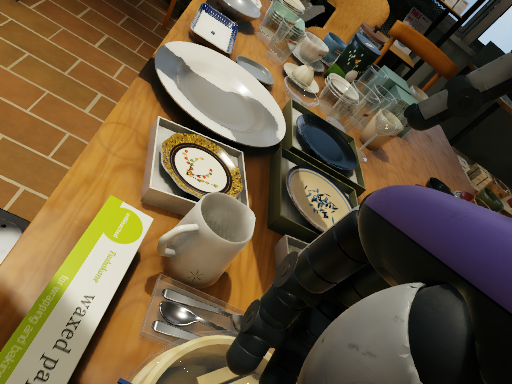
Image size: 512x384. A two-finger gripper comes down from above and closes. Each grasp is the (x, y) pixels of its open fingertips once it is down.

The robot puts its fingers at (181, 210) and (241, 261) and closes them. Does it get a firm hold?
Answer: Yes

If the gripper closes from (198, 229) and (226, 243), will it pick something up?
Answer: No

